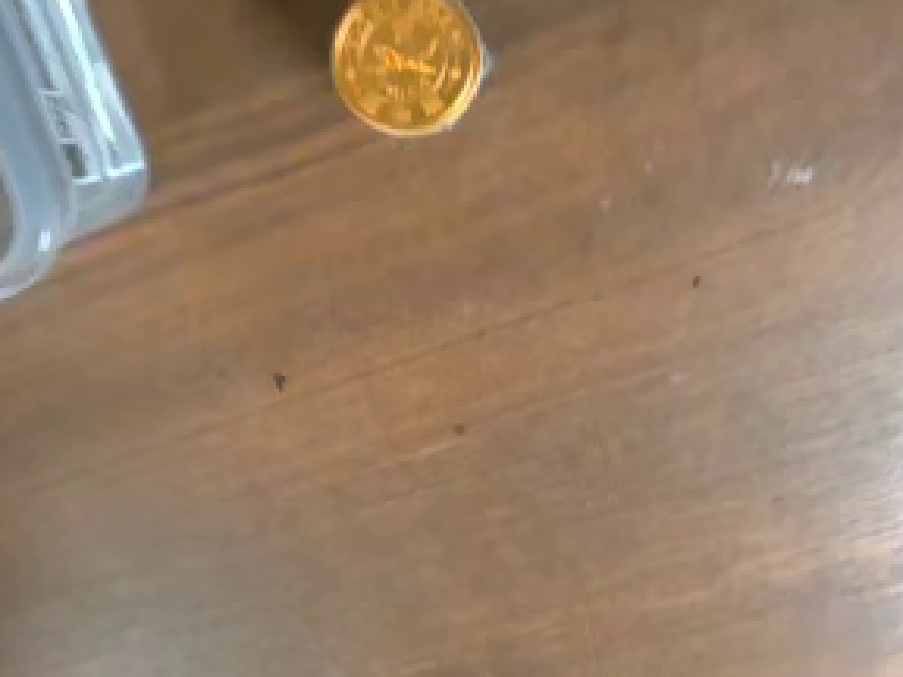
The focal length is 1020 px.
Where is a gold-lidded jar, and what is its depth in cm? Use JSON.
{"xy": [409, 57], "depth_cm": 26.7}
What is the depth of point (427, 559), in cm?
35.0
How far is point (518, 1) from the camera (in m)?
0.31
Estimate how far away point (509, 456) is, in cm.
33.8
